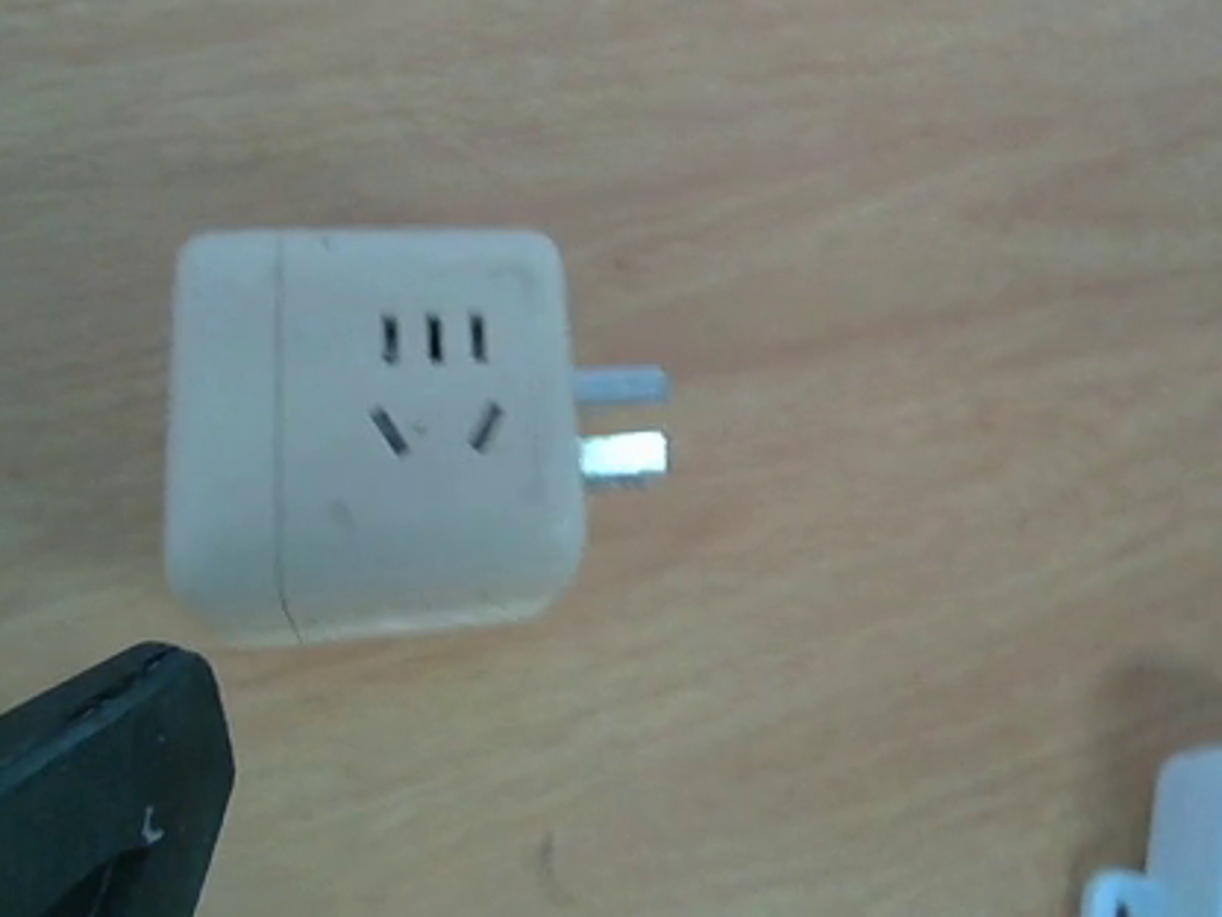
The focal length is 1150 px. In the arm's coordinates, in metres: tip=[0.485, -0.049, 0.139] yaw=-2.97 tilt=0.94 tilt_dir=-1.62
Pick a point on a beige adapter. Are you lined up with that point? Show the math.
Beige adapter: at (383, 462)
Spot straight below the gripper: (552, 795)
Gap right in the image ≈ -0.036 m
Gap up in the image ≈ 0.040 m
Image right, in the arm's axes = (cos(yaw), sin(yaw)) = (cos(-2.97), sin(-2.97)) = (-0.985, -0.171)
Image up, in the arm's axes = (-sin(yaw), cos(yaw)) = (0.171, -0.985)
Move = gap right × image right + gap up × image up = -0.036 × (-0.985, -0.171) + 0.040 × (0.171, -0.985) = (0.042, -0.033) m
New position = tip + move = (0.485, -0.049) + (0.042, -0.033) = (0.527, -0.082) m
Length of the move = √(0.042² + (-0.033)²) = 0.053 m
Lined up (within 0.02 m)? 0.053 ≥ 0.02, so no
